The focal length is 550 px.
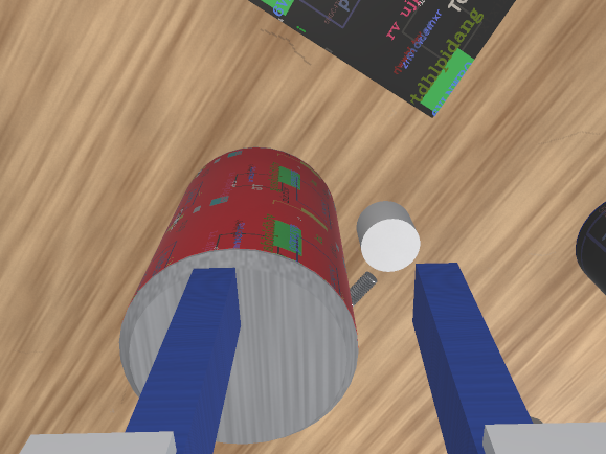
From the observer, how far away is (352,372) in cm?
17.6

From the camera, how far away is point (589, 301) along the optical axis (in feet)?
0.964

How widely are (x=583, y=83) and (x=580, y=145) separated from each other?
0.030m

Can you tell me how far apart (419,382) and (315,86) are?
0.582 ft

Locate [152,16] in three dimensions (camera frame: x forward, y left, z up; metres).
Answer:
(0.231, 0.062, 0.088)

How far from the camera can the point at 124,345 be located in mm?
170

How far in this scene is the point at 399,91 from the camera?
0.691 ft

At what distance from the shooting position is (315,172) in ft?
0.835

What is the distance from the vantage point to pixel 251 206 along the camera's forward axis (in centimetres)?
18.8

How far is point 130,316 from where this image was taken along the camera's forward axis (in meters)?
0.166

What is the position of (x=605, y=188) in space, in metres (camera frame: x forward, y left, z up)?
(0.266, -0.149, 0.019)

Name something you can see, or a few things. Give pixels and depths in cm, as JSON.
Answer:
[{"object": "can", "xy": [277, 291], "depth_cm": 16.0}, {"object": "cap", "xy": [387, 236], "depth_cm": 25.1}]

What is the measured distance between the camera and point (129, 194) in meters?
0.264

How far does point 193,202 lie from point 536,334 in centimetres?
20.6

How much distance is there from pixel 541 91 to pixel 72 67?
0.677ft
